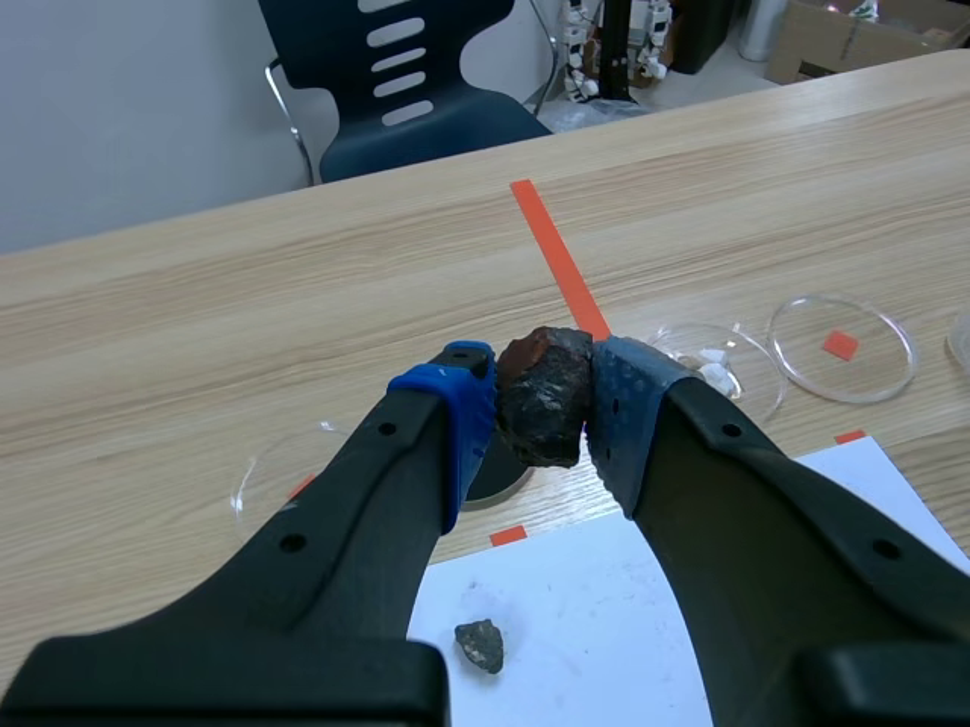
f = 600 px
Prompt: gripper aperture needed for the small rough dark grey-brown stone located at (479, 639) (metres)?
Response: 0.018 metres

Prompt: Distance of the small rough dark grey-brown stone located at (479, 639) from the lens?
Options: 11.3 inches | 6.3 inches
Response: 11.3 inches

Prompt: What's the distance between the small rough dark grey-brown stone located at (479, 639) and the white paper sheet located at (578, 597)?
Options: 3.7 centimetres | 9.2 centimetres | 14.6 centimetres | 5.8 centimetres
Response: 5.8 centimetres

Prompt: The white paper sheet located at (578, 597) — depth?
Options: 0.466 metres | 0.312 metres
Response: 0.312 metres

